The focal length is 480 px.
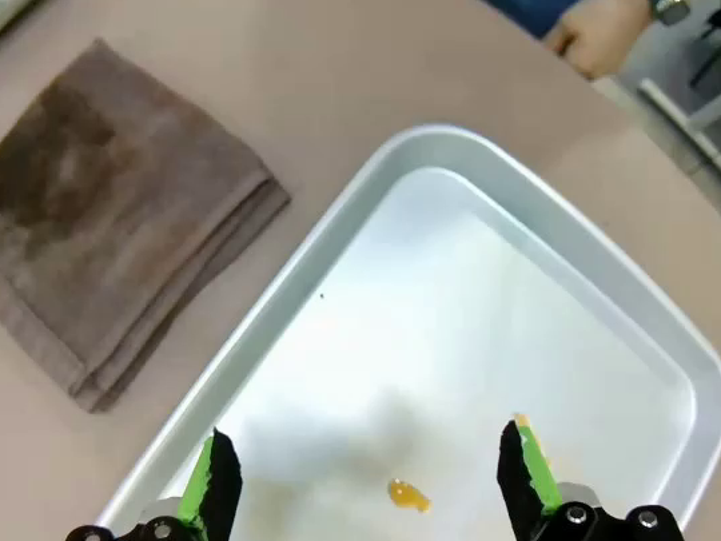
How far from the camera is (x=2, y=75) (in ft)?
0.829

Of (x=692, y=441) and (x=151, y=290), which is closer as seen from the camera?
(x=151, y=290)

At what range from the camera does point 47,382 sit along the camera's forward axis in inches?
8.67

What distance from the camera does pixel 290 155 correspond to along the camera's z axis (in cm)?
26.8

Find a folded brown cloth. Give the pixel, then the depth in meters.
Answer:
(102, 206), 0.232 meters

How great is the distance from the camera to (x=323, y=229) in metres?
0.232

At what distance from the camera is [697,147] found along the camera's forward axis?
4.834ft

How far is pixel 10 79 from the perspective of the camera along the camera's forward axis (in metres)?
0.253

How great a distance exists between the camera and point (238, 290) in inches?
9.75

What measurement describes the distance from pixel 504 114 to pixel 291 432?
231 mm

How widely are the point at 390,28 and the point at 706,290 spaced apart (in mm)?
292

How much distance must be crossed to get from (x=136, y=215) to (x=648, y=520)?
0.246 meters

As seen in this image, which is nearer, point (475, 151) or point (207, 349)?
point (207, 349)

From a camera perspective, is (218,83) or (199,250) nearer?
(199,250)

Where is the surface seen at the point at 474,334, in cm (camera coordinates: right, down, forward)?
(6.2, 3.5, 26.1)

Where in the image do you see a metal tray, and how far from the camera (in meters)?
(323, 266), 0.247 meters

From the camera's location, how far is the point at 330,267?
0.253 metres

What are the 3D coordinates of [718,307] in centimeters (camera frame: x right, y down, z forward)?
(26.9, 2.4, 29.7)

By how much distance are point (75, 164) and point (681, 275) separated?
0.394m
